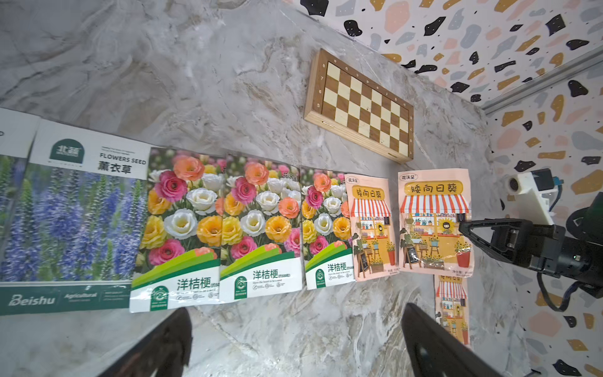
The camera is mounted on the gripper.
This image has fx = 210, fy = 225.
<question>With the picture turned half a revolution, where would the gripper lie relative to the lavender packet located at (80, 212), right or left?
Options: right | left</question>
<answer>left</answer>
<question>Quick one, camera's view: which side of the lavender packet located at (80, 212) is closer to the gripper, left or right?
Options: right | left</question>
<answer>right</answer>
